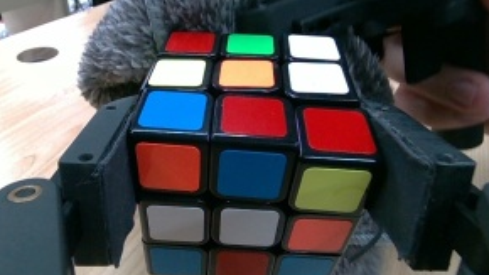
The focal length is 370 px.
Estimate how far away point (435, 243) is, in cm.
7.1
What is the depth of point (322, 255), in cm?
9.5
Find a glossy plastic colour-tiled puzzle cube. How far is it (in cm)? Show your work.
Location: (255, 152)
Edges: (131, 154), (376, 162)
Apparent size = √((376 - 131)² + (162 - 154)²) = 245 px
Physical size ≈ 5.3 cm
Distance from the camera = focal length · physical size / apparent size = 370 · 5.3 / 245 = 8.0 cm
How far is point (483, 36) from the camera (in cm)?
15.9
